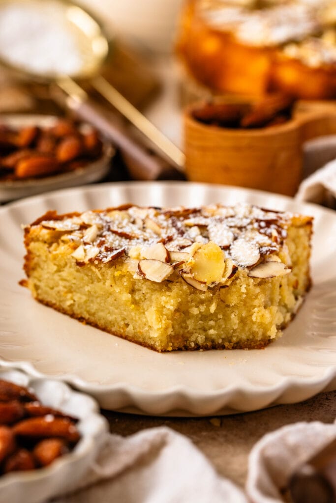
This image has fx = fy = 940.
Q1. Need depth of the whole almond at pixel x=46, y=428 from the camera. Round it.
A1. The whole almond at pixel x=46, y=428 has a depth from the camera of 27 cm.

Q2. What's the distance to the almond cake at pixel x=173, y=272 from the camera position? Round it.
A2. From where the picture was taken, the almond cake at pixel x=173, y=272 is about 34 cm away.

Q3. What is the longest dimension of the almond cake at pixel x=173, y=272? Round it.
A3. Physically, the almond cake at pixel x=173, y=272 is about 11 cm in length.

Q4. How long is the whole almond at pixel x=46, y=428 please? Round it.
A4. Based on the photo, the length of the whole almond at pixel x=46, y=428 is estimated at 2 cm.

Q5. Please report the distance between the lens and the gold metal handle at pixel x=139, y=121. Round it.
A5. The gold metal handle at pixel x=139, y=121 lies at roughly 60 cm from the camera.

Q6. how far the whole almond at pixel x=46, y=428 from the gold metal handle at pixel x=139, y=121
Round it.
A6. The distance from the whole almond at pixel x=46, y=428 to the gold metal handle at pixel x=139, y=121 is 35 cm.

